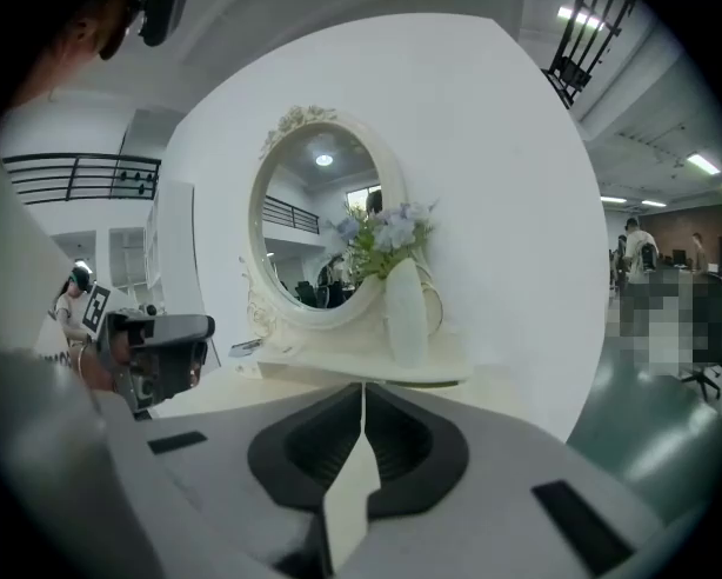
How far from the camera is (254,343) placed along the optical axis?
568 mm

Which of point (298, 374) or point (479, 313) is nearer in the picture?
point (479, 313)

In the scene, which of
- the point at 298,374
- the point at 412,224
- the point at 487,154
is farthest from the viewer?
the point at 298,374

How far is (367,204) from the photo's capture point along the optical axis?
0.432m

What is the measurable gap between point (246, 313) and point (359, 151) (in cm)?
74.3

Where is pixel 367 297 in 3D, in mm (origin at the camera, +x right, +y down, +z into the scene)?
(15, 18, 421)

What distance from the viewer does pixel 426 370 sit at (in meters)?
0.292

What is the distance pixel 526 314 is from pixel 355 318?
0.414m

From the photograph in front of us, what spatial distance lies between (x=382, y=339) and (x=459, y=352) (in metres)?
0.182

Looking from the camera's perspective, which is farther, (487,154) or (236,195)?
(236,195)

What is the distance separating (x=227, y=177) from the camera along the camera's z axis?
65.3 centimetres

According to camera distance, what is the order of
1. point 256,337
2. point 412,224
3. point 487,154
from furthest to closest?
point 256,337 → point 487,154 → point 412,224

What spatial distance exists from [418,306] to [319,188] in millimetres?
436

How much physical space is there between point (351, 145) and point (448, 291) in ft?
1.546

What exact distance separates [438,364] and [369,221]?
11.12 inches

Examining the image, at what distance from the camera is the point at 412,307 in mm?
290

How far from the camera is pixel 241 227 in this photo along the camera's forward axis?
55.2cm

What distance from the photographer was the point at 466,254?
355 millimetres

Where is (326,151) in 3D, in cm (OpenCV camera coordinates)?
(-10.3, -41.2, 44.7)

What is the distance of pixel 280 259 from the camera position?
1.817 feet

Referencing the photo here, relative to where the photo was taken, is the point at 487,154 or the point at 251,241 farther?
the point at 251,241

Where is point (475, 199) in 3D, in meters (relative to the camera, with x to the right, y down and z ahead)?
(0.252, -0.200, 0.327)

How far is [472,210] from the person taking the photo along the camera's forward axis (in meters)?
0.334
